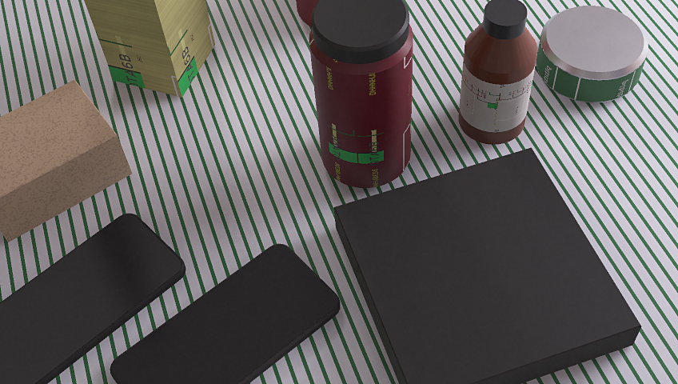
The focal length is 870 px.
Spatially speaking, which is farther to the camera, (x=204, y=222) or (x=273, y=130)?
(x=273, y=130)

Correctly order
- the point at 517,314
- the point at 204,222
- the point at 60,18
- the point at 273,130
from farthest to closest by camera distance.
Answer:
the point at 60,18 → the point at 273,130 → the point at 204,222 → the point at 517,314

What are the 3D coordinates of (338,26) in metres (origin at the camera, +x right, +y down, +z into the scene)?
(0.000, -0.107, 0.563)

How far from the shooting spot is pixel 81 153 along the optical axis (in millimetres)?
642

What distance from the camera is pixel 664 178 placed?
66.0 cm

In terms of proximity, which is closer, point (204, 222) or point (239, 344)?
point (239, 344)

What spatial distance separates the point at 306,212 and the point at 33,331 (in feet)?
0.692

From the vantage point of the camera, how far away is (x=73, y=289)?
0.619 meters

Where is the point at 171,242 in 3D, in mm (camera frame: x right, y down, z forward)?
(-125, 37, 649)

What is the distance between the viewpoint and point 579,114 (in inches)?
27.63

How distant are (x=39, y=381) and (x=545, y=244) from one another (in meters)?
0.352

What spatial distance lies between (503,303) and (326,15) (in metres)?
0.221

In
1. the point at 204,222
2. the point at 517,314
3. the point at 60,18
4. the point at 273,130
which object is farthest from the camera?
the point at 60,18

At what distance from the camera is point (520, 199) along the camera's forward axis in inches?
24.45

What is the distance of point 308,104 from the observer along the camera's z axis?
2.376ft

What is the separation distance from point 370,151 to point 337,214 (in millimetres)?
51

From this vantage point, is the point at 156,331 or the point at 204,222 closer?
the point at 156,331

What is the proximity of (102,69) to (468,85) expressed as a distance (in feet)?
1.061

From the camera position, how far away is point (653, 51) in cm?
73.9

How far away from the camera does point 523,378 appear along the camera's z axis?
56.1 centimetres

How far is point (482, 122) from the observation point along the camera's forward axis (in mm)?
670

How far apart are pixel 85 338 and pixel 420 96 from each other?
1.068 feet

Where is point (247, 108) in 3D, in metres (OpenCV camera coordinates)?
(-0.076, -0.069, 0.725)
